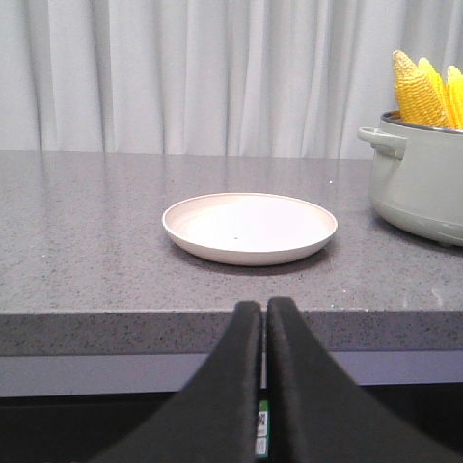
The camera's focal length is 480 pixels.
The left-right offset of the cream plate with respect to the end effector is 0.8 in to the left.
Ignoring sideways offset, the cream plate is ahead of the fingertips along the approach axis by 16.0 in.
